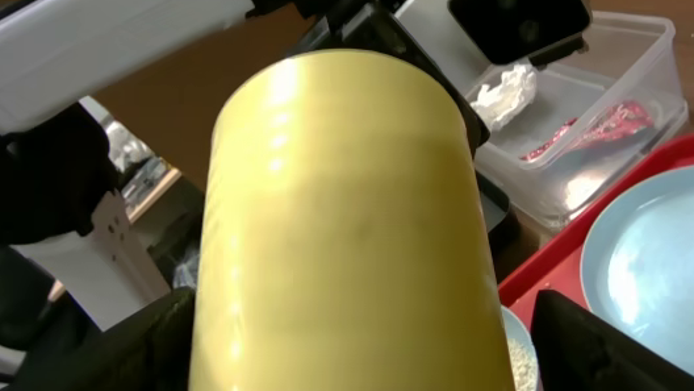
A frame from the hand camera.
Measured along the approach axis, the fingertips are short of the tray at 550,271 by 24.7 cm.
Relative to my fingers, the tray at 550,271 is on my right.
